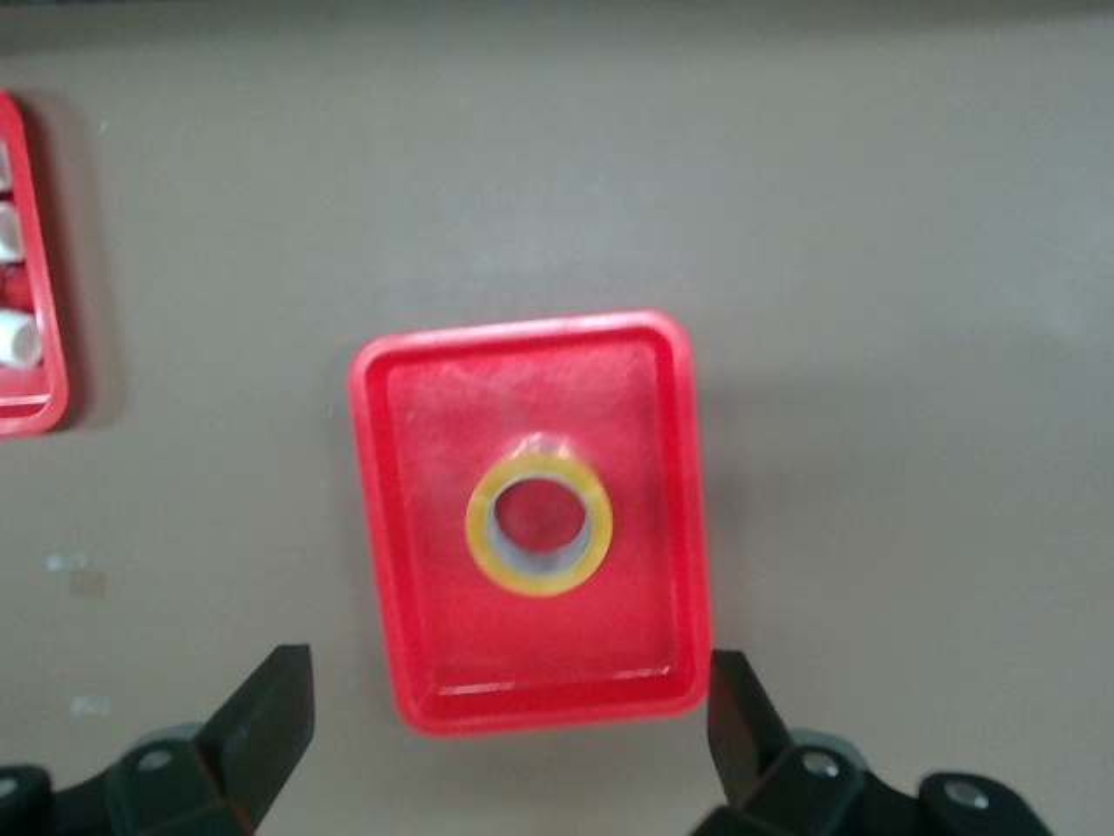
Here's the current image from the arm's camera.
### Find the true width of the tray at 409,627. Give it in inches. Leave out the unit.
10.4

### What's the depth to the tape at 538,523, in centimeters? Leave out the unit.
56.6

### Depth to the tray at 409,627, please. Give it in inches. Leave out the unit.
22.1

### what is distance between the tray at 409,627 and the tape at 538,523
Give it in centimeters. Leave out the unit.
13.8

